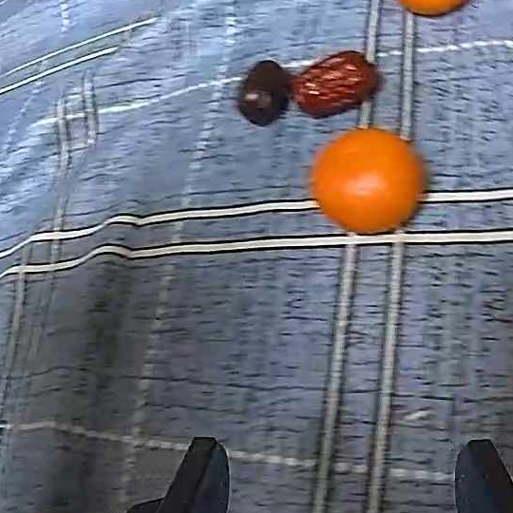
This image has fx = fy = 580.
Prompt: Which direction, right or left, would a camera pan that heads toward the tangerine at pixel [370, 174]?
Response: Right.

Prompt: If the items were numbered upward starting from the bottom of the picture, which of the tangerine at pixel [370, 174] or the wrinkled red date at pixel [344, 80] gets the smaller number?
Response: The tangerine.

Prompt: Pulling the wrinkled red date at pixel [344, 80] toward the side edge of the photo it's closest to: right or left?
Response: Right.

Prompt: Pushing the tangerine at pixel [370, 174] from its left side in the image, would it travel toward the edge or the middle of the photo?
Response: The edge.

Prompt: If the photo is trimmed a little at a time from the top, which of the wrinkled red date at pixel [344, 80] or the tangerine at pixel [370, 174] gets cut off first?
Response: The wrinkled red date.

